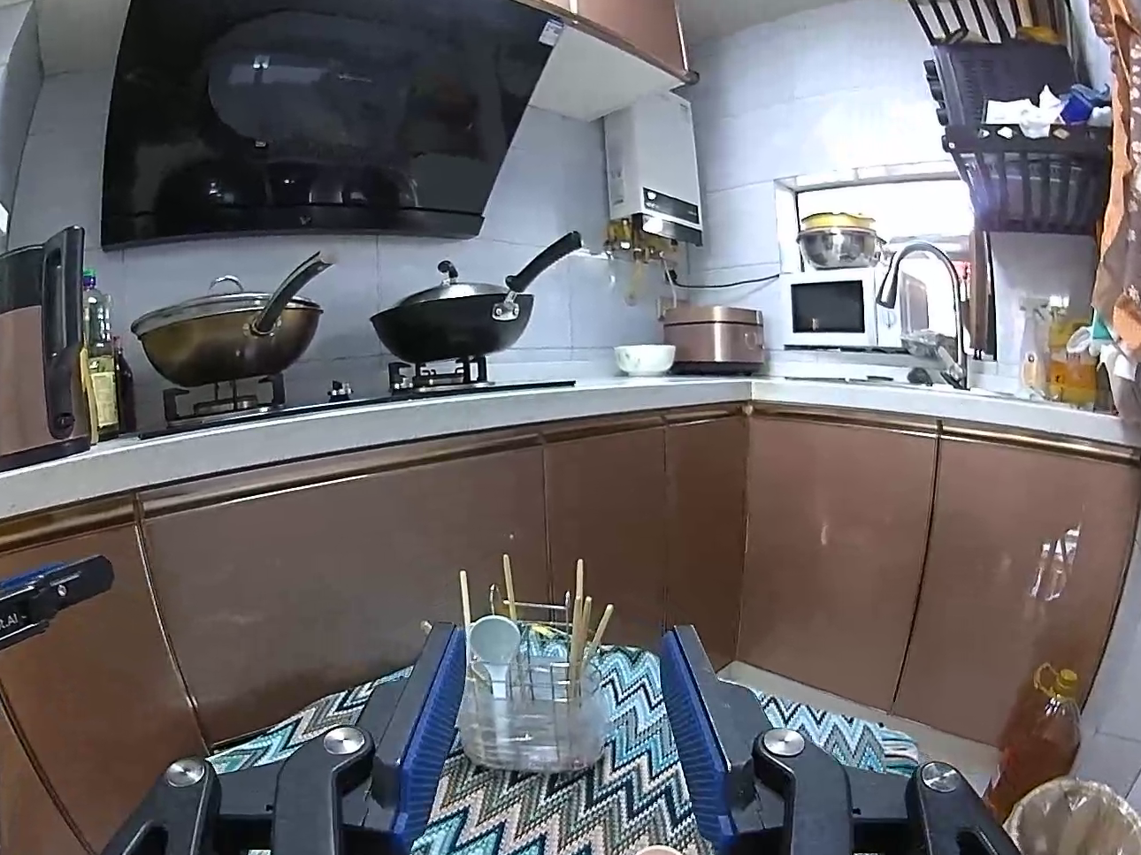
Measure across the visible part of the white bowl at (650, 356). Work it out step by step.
Actual size: about 16.5 cm
Opposite edges: (616, 360), (673, 360)
Apparent size = 673 - 616 = 57 px
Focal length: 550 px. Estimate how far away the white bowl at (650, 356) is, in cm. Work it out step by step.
Distance from the camera = focal length * actual size / apparent size = 550 * 16.5 / 57 = 159.2 cm
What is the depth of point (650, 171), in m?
1.443
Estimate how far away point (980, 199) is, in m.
0.841
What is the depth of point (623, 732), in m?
0.544
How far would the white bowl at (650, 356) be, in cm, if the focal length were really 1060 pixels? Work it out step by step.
Distance from the camera = focal length * actual size / apparent size = 1060 * 16.5 / 57 = 306.8 cm
